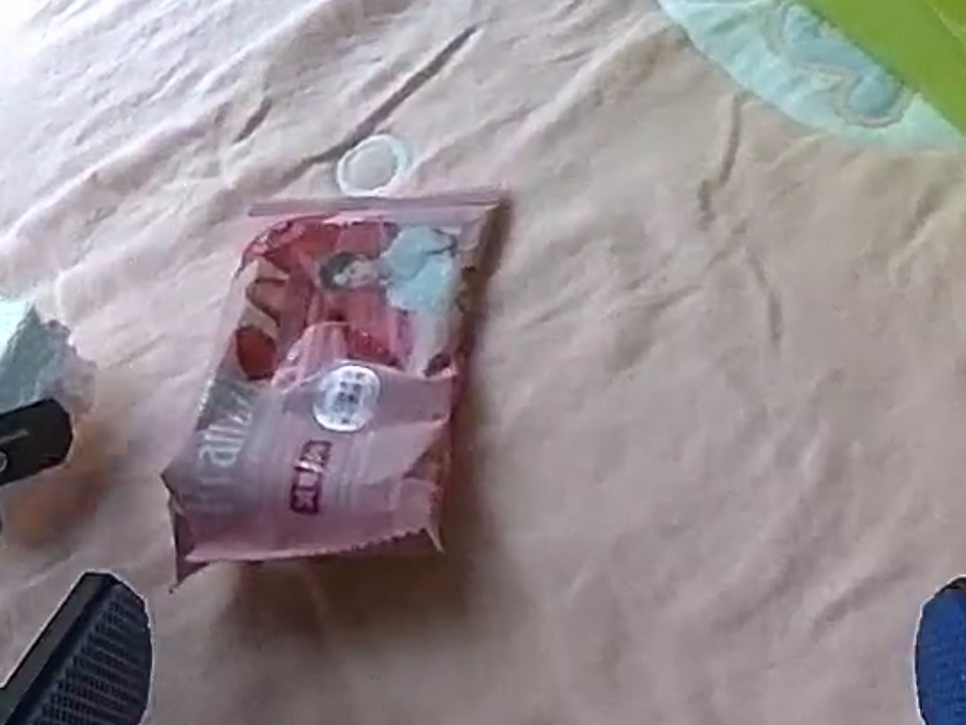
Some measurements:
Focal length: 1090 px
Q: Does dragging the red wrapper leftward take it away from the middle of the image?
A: yes
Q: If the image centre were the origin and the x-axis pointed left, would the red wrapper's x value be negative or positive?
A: positive
